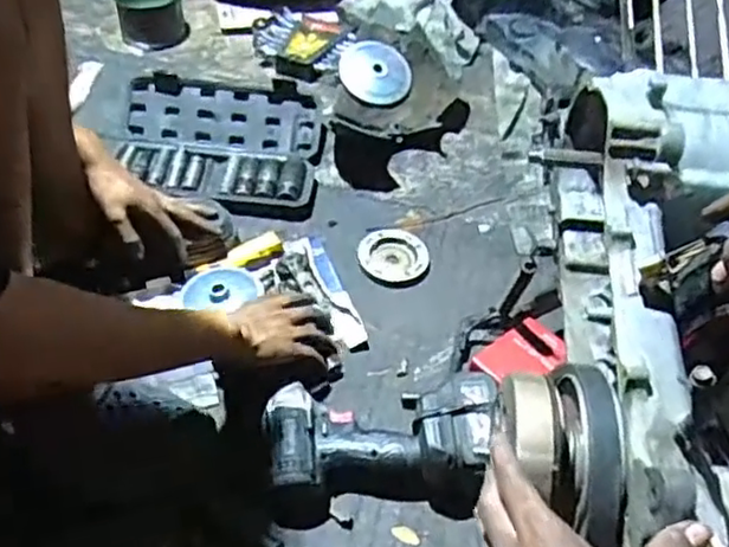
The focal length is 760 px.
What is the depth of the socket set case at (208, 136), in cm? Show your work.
Edges: (126, 131), (321, 153)
Physical span across the line of sight ≈ 27.9 cm
Span in the image = √((321 - 126)² + (153 - 131)²) = 196 px
Distance = focal length · physical span / span in the image = 760 · 27.9 / 196 = 108.2 cm
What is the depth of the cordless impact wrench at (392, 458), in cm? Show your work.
Edges: (262, 422), (494, 409)
Physical span across the line of sight ≈ 23.8 cm
Span in the image = √((494 - 262)² + (422 - 409)²) = 232 px
Distance = focal length · physical span / span in the image = 760 · 23.8 / 232 = 78.0 cm
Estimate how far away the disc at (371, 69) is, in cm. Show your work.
Edges: (338, 73), (412, 73)
Physical span across the line of sight ≈ 11.3 cm
Span in the image = 412 - 338 = 74 px
Distance = focal length · physical span / span in the image = 760 · 11.3 / 74 = 116.1 cm
